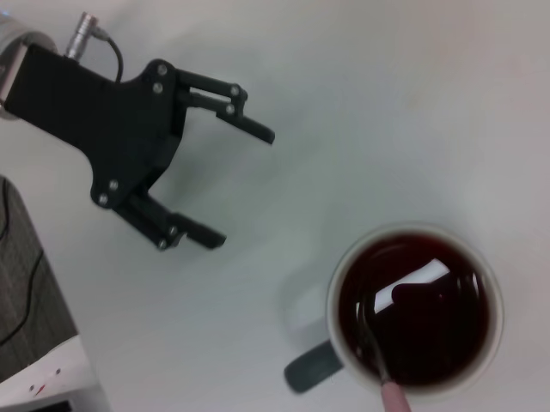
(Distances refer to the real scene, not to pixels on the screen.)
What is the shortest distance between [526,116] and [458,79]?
0.157 ft

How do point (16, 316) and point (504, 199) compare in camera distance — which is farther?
point (16, 316)

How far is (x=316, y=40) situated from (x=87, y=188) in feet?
0.652

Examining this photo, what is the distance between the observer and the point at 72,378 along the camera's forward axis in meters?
0.792

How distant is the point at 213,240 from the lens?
296 millimetres

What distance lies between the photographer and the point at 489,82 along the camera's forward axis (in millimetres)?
335

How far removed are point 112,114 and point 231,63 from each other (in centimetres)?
11.5

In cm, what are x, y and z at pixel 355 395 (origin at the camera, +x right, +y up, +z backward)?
(4.6, -11.6, -32.2)

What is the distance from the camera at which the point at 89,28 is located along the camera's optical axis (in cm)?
30.9

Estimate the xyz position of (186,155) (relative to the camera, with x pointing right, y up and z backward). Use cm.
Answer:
(-6.8, 3.7, -37.4)

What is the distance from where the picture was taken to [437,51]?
34.6 centimetres

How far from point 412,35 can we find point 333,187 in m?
0.116

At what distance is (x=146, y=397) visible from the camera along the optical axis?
1.151ft

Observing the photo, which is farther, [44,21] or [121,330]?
[44,21]

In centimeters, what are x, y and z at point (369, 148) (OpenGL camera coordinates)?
(5.9, 3.9, -34.5)

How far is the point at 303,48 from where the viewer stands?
1.208ft

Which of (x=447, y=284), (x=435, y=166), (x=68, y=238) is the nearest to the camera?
(x=447, y=284)

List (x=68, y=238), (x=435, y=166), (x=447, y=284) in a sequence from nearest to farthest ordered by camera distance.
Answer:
(x=447, y=284) < (x=435, y=166) < (x=68, y=238)

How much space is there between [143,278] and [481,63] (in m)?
0.268

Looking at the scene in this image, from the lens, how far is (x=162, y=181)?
0.375 meters

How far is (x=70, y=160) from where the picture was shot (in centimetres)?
39.5

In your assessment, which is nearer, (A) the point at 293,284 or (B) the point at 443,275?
(B) the point at 443,275

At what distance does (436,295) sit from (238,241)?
13.5 cm
